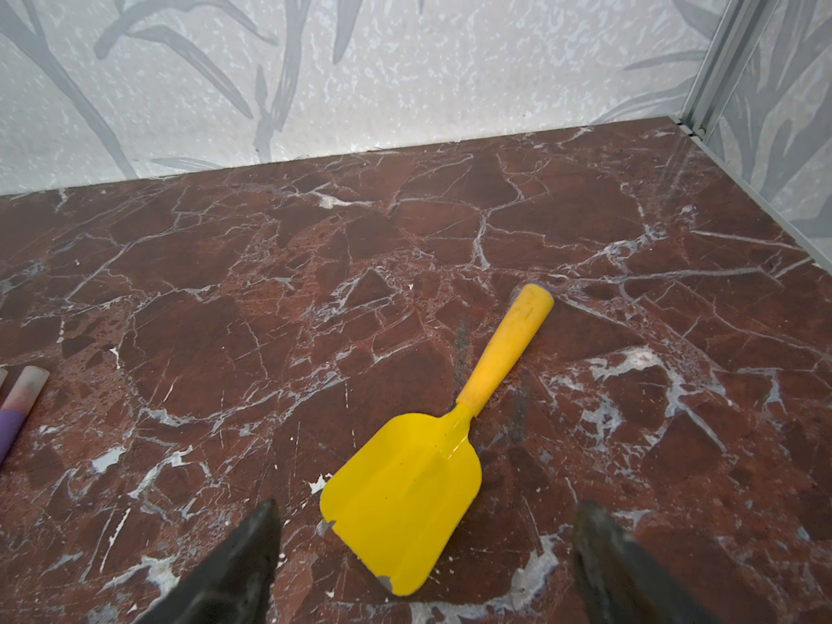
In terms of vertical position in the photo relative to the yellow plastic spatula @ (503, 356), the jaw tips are further down.
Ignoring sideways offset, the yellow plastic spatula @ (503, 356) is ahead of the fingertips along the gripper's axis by 0.141 m.
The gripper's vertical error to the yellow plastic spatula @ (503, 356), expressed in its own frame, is 0.045 m down.
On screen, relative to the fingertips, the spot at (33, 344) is higher.
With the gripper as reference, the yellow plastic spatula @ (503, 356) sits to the right.
